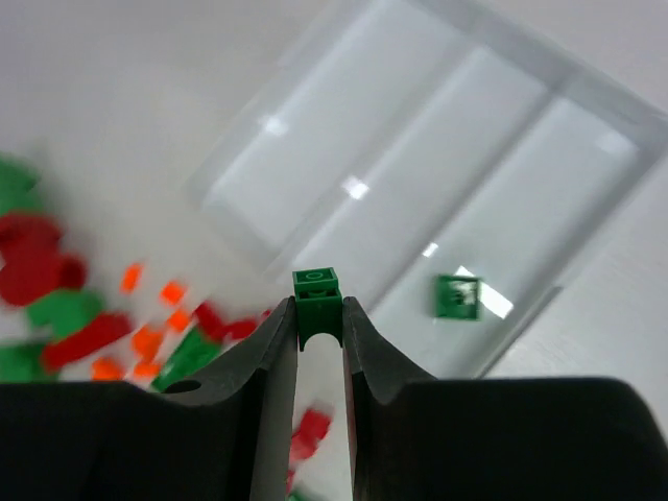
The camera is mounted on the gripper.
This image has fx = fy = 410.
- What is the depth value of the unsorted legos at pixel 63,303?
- 337 mm
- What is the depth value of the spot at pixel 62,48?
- 417 mm
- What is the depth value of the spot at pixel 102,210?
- 382 mm
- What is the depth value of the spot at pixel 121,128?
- 391 mm
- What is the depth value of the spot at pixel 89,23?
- 416 mm
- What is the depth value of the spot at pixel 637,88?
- 317 mm
